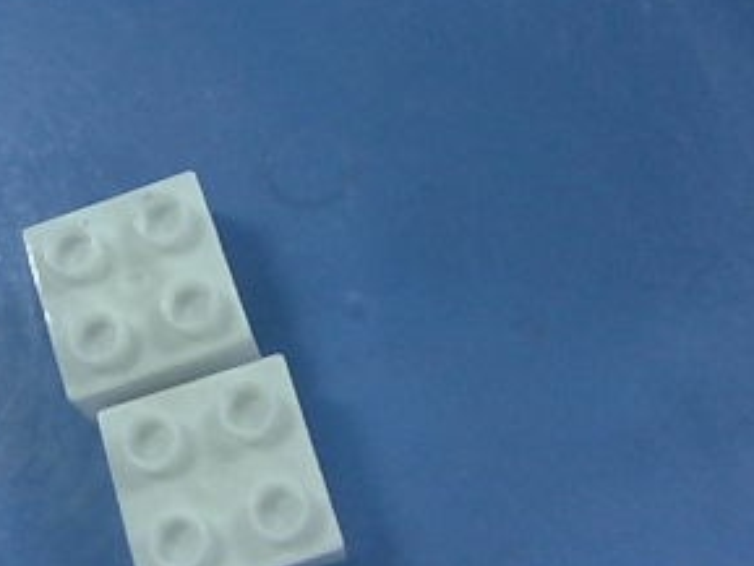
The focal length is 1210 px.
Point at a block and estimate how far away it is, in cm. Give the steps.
Position in the image: (220, 486)
Edges: (124, 516), (315, 455)
Size in pixels = √((315 - 124)² + (516 - 455)²) = 201 px
Physical size ≈ 3.1 cm
Distance from the camera = focal length × physical size / size in pixels = 1210 × 3.1 / 201 = 18.7 cm
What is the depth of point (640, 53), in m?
0.23
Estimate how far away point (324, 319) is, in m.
0.22
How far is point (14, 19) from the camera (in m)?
0.25
